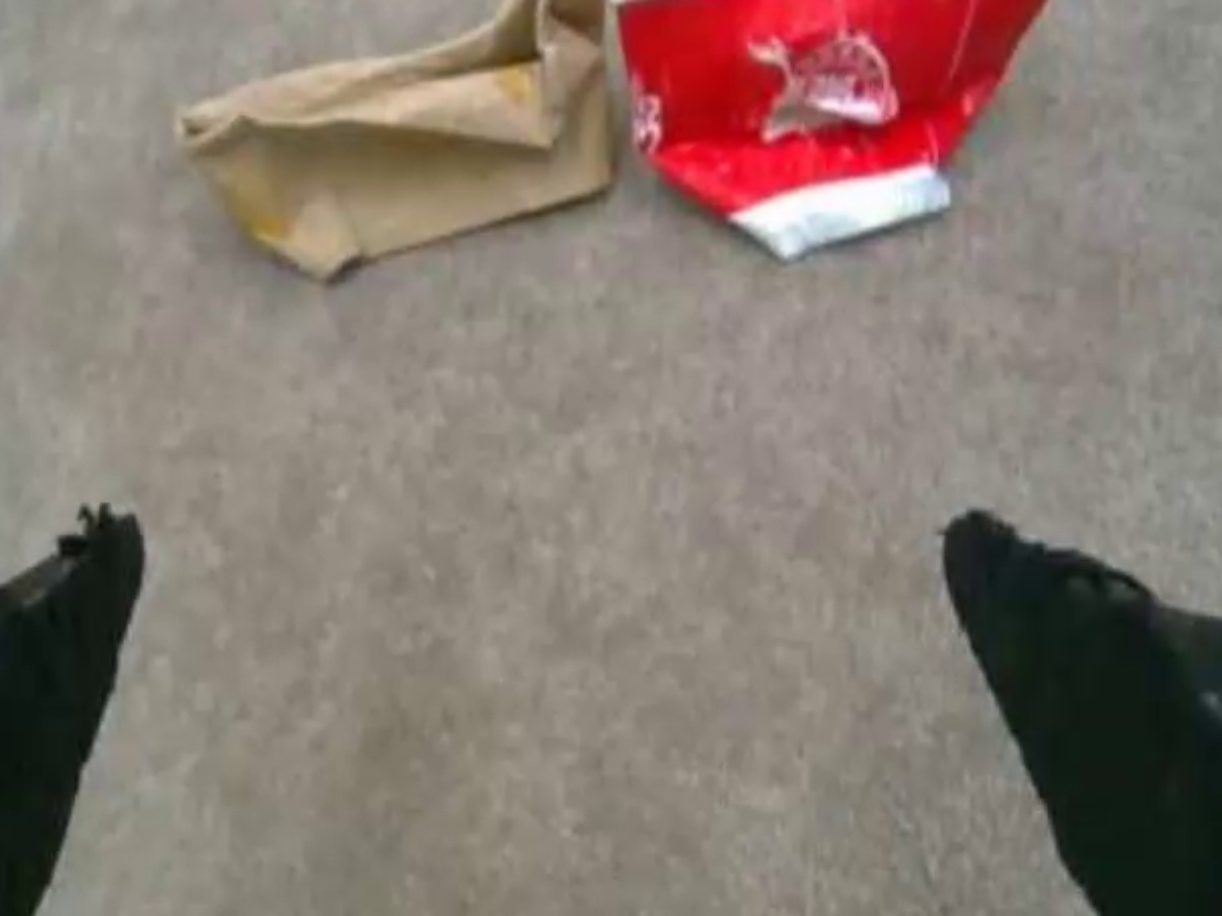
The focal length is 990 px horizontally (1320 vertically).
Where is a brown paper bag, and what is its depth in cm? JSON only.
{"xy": [339, 163], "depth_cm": 41.9}
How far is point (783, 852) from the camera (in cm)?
29.3
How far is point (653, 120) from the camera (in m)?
0.385
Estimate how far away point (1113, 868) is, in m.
0.094
